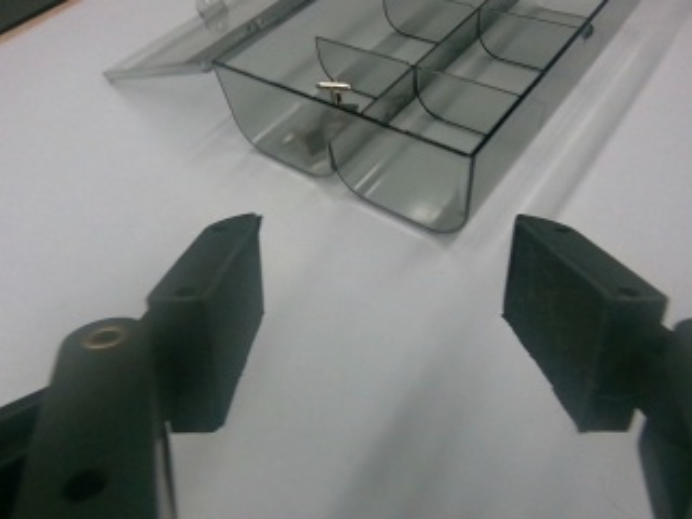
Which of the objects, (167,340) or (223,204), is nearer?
(167,340)

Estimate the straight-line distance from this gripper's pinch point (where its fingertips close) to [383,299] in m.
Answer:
0.057

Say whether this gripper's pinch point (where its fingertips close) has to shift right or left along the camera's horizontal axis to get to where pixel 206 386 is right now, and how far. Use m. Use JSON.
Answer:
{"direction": "left", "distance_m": 0.036}

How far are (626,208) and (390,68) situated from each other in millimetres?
118

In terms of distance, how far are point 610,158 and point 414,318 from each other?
11.3 cm

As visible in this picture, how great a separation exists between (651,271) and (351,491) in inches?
4.88

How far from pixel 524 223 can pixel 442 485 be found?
78 mm

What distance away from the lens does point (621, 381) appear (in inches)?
2.94

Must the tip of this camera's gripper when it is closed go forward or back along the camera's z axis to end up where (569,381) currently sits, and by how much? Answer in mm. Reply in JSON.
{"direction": "back", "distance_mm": 30}

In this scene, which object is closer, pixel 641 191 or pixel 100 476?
pixel 100 476

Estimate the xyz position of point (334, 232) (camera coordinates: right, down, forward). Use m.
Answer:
(-0.005, -0.011, 0.190)

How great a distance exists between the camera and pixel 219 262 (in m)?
0.088

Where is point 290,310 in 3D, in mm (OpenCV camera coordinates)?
(-20, 18, 170)

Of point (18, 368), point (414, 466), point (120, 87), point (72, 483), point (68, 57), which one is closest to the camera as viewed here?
point (72, 483)

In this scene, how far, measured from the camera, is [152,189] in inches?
8.73

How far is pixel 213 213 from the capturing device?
20.6 cm

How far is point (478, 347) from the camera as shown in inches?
5.95

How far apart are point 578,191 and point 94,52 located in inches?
12.24

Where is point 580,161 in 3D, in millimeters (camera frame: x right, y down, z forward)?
(99, -42, 196)

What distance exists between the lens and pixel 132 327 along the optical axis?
0.078 m

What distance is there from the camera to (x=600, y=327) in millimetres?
72

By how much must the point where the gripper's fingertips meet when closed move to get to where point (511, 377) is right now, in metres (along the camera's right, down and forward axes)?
(0.039, 0.034, 0.032)

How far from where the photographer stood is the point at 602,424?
7.9 centimetres

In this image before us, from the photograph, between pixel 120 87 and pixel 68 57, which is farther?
pixel 68 57

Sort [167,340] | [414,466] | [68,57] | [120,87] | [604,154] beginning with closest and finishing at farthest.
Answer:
1. [167,340]
2. [414,466]
3. [604,154]
4. [120,87]
5. [68,57]

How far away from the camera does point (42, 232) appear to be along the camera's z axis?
0.213 m

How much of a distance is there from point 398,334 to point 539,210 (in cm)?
7.7
